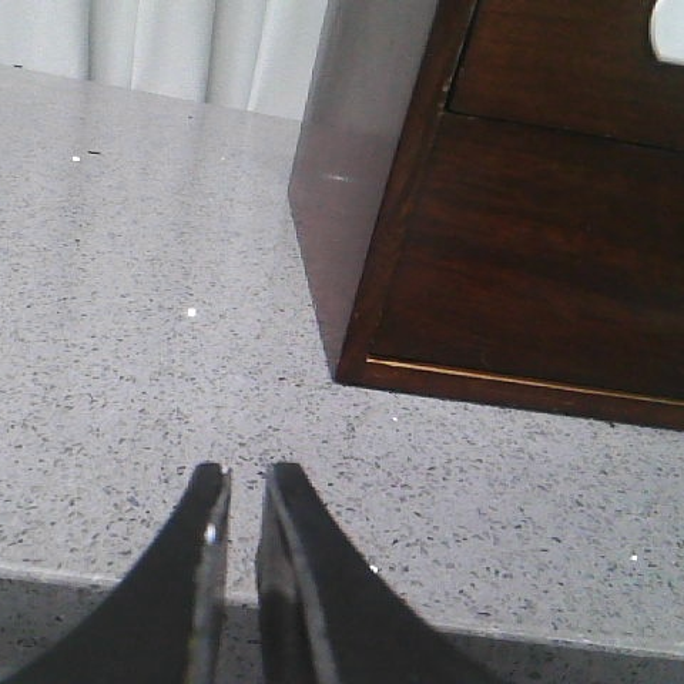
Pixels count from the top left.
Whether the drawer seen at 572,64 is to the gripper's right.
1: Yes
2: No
1
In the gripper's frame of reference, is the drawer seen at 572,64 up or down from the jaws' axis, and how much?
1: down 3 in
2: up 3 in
2
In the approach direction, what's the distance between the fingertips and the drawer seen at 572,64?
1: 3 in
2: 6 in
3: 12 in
2
